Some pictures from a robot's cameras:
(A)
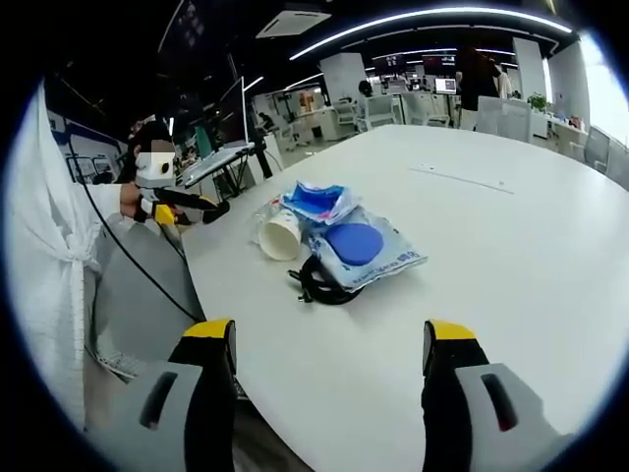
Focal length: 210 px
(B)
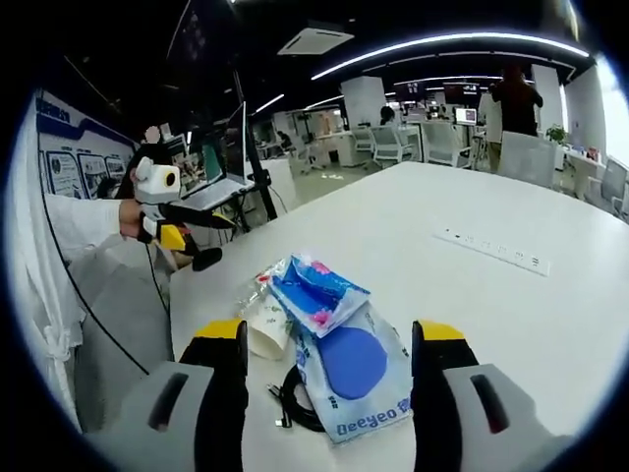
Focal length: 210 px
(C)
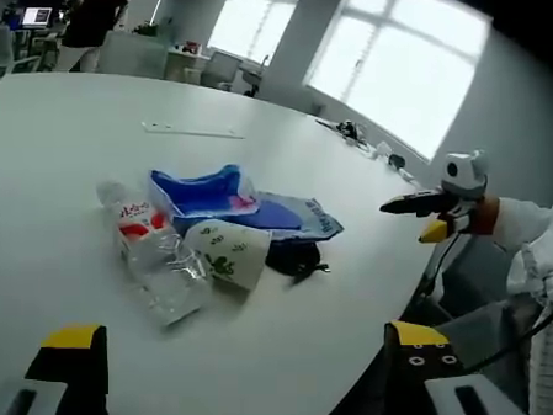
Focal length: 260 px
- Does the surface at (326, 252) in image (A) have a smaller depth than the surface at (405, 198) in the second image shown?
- Yes.
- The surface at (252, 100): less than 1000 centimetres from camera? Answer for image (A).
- Yes.
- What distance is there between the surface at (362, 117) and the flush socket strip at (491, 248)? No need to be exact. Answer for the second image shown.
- 541 centimetres.
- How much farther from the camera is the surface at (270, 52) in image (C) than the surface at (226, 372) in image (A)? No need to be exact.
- 315 centimetres.
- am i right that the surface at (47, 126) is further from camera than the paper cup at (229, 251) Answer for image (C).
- Yes.
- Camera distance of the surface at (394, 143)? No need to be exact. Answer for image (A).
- 73 centimetres.
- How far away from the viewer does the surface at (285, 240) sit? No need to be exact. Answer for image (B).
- 54 centimetres.
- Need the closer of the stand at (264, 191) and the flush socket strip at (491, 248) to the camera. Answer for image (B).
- The flush socket strip.
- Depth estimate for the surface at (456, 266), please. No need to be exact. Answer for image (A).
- 24 centimetres.
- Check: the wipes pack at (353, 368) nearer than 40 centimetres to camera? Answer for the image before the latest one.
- Yes.
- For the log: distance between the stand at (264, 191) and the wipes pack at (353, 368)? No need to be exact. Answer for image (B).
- 69 centimetres.
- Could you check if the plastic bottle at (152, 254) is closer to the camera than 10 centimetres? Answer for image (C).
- No.
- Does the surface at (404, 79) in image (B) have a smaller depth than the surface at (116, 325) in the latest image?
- No.
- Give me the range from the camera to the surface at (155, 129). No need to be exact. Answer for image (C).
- 51 centimetres.
